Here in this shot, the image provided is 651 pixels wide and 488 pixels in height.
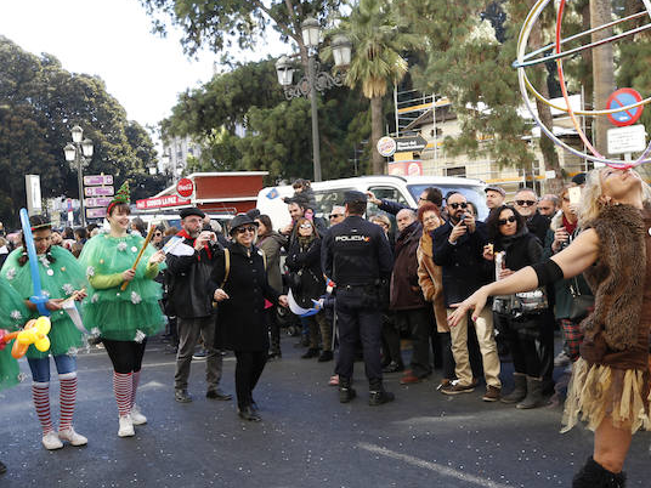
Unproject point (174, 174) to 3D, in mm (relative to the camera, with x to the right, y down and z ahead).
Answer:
(-13589, -6258, 68794)

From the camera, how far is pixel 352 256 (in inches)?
297

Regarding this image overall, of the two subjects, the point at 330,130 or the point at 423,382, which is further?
the point at 330,130

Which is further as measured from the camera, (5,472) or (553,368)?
(553,368)

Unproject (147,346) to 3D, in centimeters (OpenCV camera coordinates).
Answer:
(-300, 175, 1280)

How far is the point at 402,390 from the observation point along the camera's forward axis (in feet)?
26.0

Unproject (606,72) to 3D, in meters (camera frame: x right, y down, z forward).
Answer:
(4.35, -2.65, 11.41)

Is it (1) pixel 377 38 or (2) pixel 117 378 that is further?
(1) pixel 377 38

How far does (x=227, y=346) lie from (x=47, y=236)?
1864 mm

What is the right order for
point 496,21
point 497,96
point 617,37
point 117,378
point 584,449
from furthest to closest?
1. point 496,21
2. point 497,96
3. point 117,378
4. point 584,449
5. point 617,37

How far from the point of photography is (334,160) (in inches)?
1293

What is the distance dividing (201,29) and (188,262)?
1086 inches

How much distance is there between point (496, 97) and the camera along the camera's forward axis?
2040 centimetres

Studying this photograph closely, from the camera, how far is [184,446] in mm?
6338

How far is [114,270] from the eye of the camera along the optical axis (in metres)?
6.68

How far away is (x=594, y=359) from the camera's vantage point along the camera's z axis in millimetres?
3411

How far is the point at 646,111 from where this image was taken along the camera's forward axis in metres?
16.5

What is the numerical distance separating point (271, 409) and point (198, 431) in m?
0.87

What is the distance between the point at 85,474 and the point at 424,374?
4022 millimetres

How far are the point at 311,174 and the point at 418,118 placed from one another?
8.47 m

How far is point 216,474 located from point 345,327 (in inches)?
96.3

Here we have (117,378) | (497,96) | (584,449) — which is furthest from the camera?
(497,96)

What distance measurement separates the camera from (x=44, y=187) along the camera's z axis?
175ft
